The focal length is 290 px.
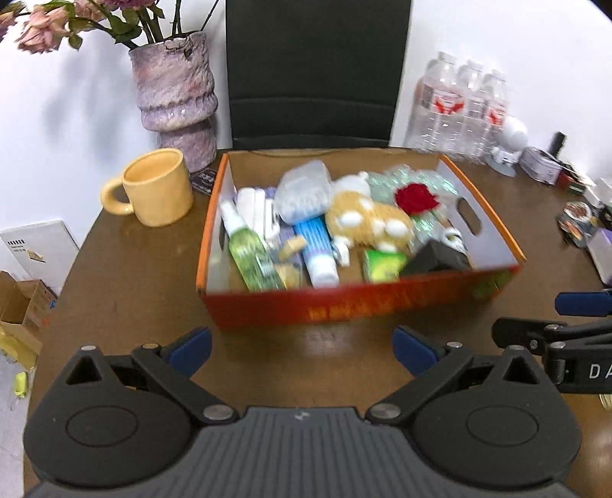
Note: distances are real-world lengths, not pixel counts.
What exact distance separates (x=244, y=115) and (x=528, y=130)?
0.666 metres

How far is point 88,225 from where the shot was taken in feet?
2.091

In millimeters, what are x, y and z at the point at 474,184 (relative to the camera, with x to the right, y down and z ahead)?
(330, -143, 469)

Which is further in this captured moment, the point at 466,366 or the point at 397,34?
the point at 397,34

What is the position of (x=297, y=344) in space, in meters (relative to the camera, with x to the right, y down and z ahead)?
(-0.006, 0.081, 0.261)

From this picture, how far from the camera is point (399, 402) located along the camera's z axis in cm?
6.3

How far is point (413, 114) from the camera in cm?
49.2

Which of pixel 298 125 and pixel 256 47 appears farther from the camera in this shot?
pixel 298 125

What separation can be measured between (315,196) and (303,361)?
177 mm

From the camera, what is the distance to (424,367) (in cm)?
10.3

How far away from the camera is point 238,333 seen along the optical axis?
0.267 metres

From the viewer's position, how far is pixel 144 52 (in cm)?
27.2

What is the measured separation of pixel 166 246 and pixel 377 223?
0.858ft

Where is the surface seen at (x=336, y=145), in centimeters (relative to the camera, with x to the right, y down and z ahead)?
(5.2, -17.8, 42.6)

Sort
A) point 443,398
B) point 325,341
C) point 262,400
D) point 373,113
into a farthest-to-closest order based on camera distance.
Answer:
1. point 373,113
2. point 325,341
3. point 262,400
4. point 443,398

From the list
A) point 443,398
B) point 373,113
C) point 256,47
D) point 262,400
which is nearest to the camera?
point 443,398

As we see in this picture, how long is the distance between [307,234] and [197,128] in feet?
0.887

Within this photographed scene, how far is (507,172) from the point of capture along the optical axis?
516 mm

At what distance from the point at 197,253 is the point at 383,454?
0.326 m

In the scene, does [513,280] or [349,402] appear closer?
[349,402]

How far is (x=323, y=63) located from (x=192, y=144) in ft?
0.795

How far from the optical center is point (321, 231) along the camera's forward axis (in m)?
0.324

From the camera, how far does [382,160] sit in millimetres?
385
